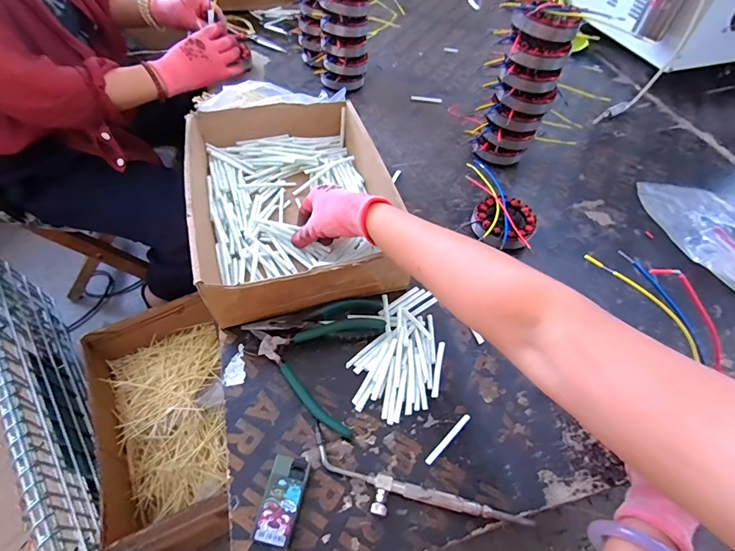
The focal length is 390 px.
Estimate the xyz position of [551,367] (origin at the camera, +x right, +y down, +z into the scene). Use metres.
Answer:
(0.129, 0.065, 0.271)

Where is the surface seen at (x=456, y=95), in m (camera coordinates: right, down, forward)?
(0.182, -0.369, 0.791)

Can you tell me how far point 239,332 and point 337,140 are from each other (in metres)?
0.36

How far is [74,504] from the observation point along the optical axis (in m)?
0.58

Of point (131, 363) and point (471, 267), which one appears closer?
point (471, 267)

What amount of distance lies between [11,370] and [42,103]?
0.42 metres

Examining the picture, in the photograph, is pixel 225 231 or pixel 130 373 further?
pixel 130 373

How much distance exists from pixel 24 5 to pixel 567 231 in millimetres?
892

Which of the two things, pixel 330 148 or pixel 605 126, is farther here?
pixel 605 126

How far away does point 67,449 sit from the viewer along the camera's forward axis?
0.63m

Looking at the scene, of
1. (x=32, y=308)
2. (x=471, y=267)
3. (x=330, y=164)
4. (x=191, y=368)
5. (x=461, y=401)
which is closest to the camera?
(x=471, y=267)

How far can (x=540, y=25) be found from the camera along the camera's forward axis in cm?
49.0

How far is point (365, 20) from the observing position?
708mm

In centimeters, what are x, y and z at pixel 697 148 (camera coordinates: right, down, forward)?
(60.4, -23.3, 70.7)

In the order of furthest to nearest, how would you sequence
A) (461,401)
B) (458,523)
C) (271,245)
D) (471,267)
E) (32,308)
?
(32,308), (271,245), (461,401), (458,523), (471,267)

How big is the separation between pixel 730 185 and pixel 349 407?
72.7 cm

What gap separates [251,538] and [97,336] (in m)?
0.58

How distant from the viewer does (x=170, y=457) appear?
2.213 feet

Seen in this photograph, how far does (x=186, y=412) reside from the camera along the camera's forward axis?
697mm

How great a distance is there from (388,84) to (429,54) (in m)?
0.18

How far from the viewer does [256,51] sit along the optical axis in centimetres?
84.3

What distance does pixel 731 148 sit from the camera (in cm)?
71.5

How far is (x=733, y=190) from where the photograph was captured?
634 mm
